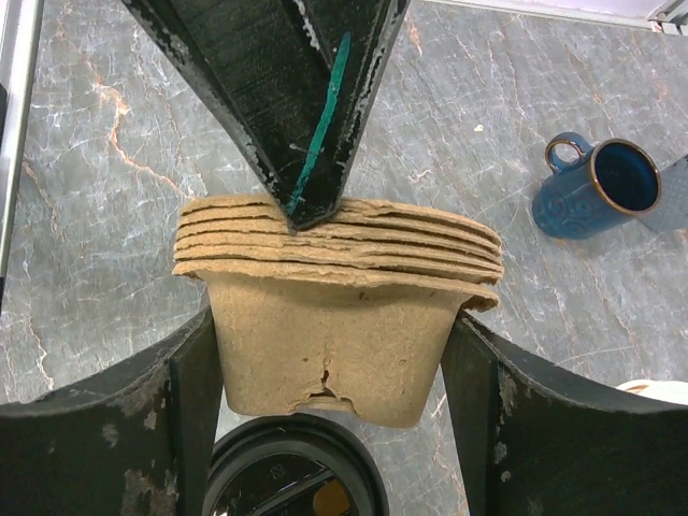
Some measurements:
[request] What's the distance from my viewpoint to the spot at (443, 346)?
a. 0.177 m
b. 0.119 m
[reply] b
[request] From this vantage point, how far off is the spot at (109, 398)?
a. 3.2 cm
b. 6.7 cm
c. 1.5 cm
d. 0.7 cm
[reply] b
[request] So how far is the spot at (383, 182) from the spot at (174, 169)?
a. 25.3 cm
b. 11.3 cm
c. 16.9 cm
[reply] c
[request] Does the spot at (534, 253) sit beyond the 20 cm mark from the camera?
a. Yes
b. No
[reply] a
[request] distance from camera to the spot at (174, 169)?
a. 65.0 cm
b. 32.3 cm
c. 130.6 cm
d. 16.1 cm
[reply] b
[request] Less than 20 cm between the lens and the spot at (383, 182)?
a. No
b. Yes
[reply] a
